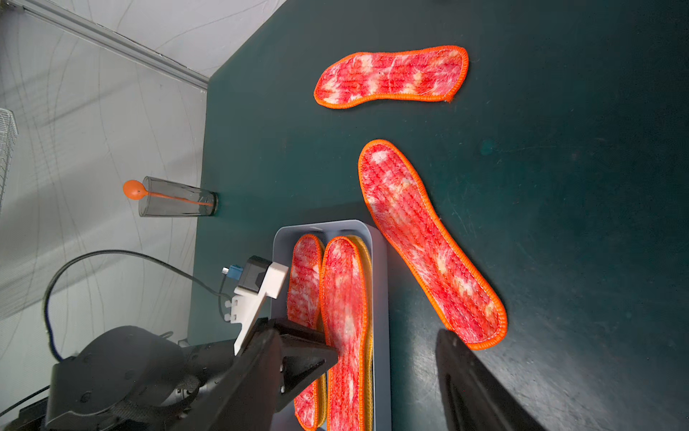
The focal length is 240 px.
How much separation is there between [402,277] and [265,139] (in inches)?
15.25

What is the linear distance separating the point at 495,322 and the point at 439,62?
0.832ft

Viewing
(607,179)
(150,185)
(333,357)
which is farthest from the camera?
(150,185)

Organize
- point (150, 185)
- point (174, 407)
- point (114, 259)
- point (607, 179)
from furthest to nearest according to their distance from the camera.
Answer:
point (114, 259)
point (150, 185)
point (174, 407)
point (607, 179)

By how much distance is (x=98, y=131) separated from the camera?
22.92 inches

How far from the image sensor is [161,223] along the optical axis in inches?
26.46

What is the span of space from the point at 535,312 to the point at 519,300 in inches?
0.51

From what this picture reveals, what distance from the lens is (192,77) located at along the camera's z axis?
0.72 m

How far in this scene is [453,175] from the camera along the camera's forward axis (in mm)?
253

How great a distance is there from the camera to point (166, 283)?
691mm

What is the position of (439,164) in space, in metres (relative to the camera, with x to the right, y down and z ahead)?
(0.096, -0.046, 0.264)

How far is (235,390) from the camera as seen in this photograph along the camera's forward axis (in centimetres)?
7.0

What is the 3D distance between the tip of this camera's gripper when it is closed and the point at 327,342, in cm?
23.2

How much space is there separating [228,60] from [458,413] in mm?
841

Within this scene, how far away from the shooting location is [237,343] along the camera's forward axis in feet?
0.79

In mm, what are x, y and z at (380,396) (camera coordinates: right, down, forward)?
(30, 185, 256)

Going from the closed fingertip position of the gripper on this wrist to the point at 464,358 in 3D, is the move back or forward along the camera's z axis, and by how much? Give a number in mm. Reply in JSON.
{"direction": "back", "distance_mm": 22}

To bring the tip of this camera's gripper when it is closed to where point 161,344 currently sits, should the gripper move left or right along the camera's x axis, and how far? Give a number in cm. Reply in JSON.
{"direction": "left", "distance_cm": 17.6}

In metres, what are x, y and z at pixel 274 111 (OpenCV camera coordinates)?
(-0.157, -0.187, 0.491)

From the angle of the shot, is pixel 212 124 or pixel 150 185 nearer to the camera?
pixel 150 185

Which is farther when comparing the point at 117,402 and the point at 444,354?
the point at 117,402

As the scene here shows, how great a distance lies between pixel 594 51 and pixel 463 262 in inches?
7.60

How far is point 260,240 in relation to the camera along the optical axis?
18.30 inches

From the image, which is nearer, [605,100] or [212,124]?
[605,100]

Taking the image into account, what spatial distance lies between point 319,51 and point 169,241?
2.074 ft

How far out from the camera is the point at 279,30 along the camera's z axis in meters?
0.52

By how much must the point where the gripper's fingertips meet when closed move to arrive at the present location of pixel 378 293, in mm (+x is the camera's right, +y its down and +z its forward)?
(30, 38, 179)
